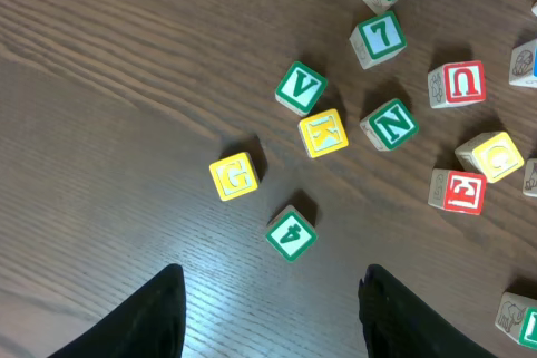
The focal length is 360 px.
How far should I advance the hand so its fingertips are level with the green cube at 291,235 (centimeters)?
15.0 cm.
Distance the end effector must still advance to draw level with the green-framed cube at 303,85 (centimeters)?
19.9 cm.
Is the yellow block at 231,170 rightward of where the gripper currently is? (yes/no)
No.
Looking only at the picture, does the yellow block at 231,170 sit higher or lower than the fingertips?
Higher.
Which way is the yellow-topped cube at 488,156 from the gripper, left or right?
Right.
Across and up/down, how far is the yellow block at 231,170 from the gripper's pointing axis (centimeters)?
2.9 cm to the left and 5.7 cm down.
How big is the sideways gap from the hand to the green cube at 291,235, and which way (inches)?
0.7 in to the right.
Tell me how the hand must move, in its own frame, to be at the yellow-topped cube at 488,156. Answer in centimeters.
16.4 cm to the right, 4.6 cm down and 17.2 cm forward.
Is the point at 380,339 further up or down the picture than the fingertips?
Down.
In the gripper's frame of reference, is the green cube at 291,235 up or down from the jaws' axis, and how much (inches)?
4.0 in down.
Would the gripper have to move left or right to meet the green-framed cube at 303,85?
Right.
